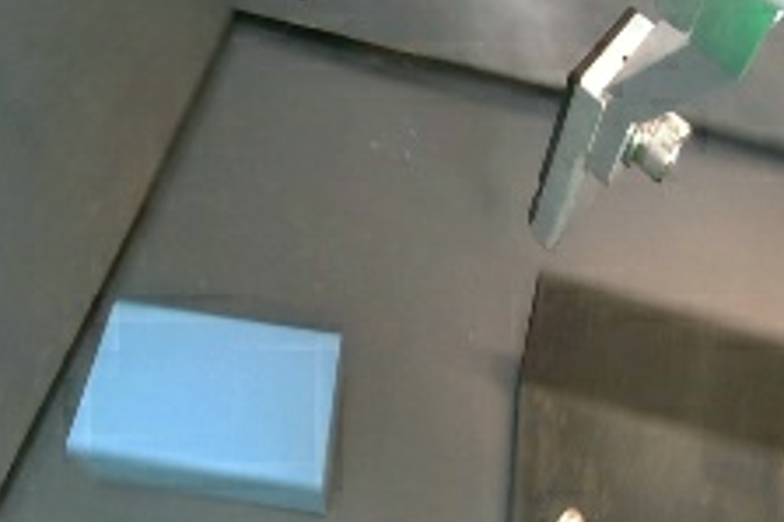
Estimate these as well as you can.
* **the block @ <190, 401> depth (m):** 0.22
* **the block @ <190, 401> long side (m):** 0.10
